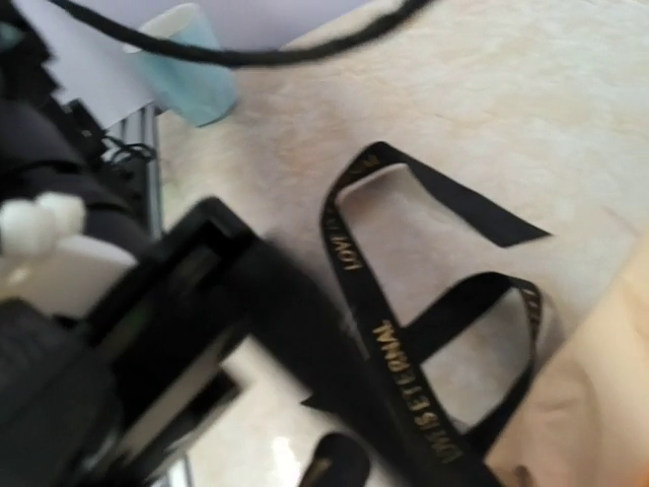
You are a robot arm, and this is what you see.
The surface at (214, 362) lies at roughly 0.116 m from the camera.
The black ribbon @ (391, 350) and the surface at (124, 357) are 0.199 m apart.
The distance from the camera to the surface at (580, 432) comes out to 0.178 m.
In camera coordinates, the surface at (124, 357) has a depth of 0.109 m.
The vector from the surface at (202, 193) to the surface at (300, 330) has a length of 0.373 m.
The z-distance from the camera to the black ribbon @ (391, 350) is 0.286 m.
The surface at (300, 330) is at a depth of 0.111 m.
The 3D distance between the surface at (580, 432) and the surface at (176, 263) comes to 0.161 m.
